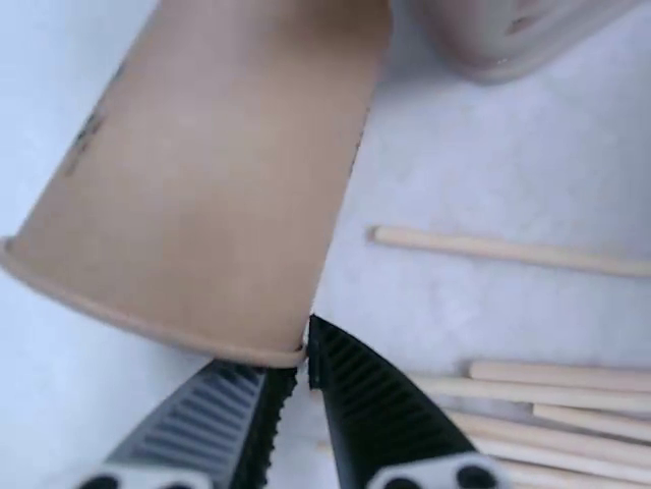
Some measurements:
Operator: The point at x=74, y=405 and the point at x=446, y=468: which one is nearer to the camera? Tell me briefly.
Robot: The point at x=446, y=468, it seems.
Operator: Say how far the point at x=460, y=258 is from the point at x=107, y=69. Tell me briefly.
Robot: It comes to 11.9 centimetres.
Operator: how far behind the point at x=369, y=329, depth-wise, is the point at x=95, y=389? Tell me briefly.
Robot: Close to 2.6 centimetres.
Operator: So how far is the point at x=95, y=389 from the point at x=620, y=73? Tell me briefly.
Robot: My estimate is 18.4 centimetres.
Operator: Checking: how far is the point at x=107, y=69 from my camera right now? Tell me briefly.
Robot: Estimated at 14.3 centimetres.
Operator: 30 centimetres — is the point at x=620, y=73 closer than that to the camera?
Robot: Yep.
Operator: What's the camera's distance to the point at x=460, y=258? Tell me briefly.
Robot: It's 12.8 centimetres away.
